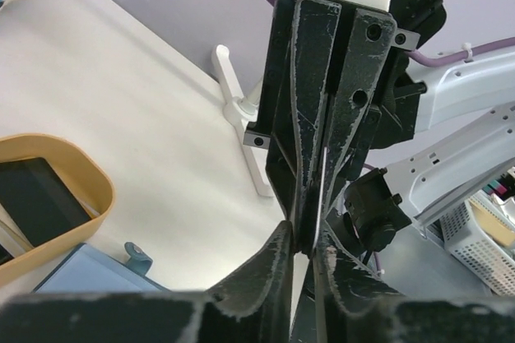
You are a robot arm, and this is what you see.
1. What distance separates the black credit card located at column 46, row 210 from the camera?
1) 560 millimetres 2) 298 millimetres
2
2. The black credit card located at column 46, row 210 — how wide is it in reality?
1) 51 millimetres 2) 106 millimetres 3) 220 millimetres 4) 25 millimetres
1
